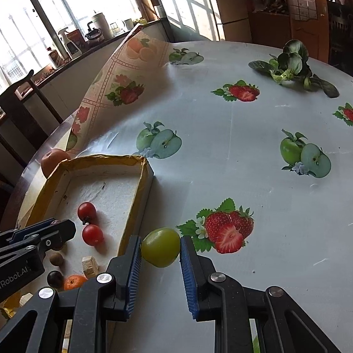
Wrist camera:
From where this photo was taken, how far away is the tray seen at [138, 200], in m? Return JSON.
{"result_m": 0.25}
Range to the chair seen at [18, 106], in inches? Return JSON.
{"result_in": 32}
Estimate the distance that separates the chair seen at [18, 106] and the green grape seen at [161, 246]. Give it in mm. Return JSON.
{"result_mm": 1222}
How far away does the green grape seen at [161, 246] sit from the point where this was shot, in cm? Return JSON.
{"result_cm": 12}
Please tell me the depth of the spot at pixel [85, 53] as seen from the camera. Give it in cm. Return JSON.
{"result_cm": 103}
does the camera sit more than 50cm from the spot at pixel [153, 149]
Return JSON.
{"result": false}
